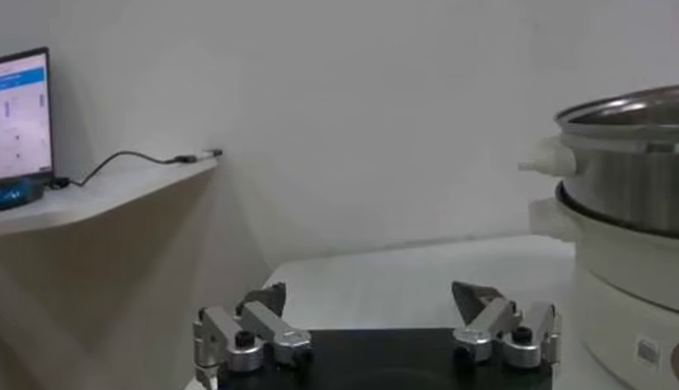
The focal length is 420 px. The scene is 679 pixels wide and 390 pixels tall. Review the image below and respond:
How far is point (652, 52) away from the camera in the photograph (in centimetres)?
59.0

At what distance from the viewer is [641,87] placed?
606 millimetres

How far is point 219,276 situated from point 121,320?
26.2 centimetres

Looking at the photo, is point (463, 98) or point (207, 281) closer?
point (463, 98)

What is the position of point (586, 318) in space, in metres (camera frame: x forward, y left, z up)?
(0.367, -0.221, -0.110)

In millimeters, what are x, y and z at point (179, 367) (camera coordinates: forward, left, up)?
(896, 340, -368)

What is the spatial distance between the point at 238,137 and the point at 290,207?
154 mm

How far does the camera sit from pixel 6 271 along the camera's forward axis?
0.913 m

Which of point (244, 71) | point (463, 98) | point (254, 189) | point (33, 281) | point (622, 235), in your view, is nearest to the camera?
point (622, 235)

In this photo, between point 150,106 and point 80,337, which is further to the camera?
point 80,337

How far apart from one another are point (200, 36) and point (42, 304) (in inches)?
27.08

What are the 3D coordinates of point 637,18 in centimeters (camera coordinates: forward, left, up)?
(58.3, -42.9, 25.4)

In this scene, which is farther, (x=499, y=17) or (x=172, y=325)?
(x=172, y=325)

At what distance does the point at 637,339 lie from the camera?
1.002 feet

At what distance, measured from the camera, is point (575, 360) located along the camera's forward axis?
38.5 cm

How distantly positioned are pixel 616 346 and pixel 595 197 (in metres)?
0.122

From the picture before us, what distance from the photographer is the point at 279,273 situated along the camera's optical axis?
2.355ft

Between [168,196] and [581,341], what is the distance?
69.9 centimetres

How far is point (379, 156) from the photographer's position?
706mm

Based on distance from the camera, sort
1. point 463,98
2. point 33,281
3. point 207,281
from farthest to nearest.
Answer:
point 33,281
point 207,281
point 463,98

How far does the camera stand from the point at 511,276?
1.844 ft

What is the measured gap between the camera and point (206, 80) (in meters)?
0.725

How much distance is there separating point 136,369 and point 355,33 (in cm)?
83.3
